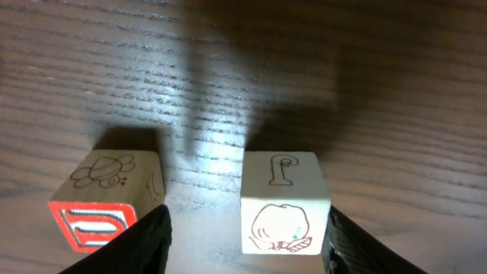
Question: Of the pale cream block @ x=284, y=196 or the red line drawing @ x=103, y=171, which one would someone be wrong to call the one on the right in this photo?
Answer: the red line drawing

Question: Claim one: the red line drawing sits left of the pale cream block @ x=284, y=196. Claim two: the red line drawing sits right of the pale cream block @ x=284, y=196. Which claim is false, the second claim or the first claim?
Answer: the second claim

